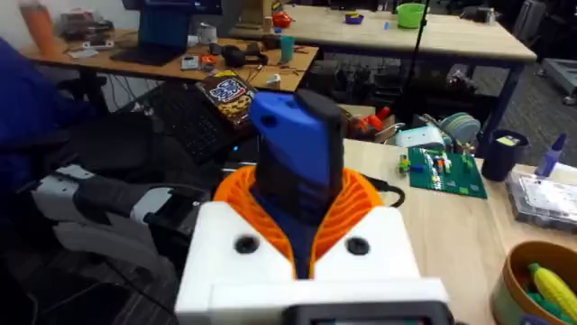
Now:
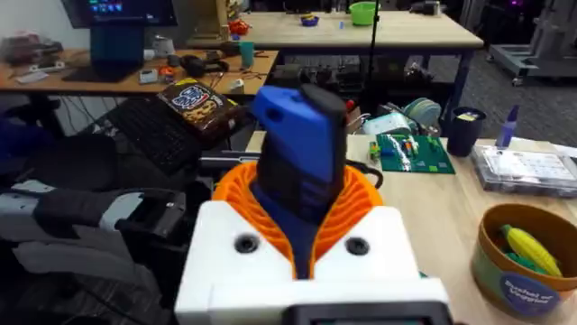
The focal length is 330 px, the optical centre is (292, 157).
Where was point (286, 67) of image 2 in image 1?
[324, 63]
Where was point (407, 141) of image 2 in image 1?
[439, 158]
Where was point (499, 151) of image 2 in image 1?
[537, 180]
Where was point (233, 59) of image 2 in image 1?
[272, 52]
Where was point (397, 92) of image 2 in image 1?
[436, 101]
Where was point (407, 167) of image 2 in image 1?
[437, 185]
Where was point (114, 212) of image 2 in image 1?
[144, 205]
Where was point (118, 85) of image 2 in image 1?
[161, 68]
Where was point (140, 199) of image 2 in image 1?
[169, 195]
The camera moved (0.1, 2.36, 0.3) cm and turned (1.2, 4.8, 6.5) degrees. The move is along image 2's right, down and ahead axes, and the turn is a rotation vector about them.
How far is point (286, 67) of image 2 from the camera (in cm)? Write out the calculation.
In image 1: (324, 63)
Lens distortion: small
Without the rotation = (324, 63) rotated by (-1.2, -4.8, -6.5) degrees = (286, 69)
Parallax in y = 69 - 67 = 2 px, too small to triangulate
Depth ≈ 289.0 cm
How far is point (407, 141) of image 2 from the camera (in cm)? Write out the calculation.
In image 1: (439, 158)
Lens distortion: small
Without the rotation = (439, 158) rotated by (-1.2, -4.8, -6.5) degrees = (407, 150)
Parallax in y = 150 - 141 = 9 px, too small to triangulate
Depth ≈ 84.7 cm
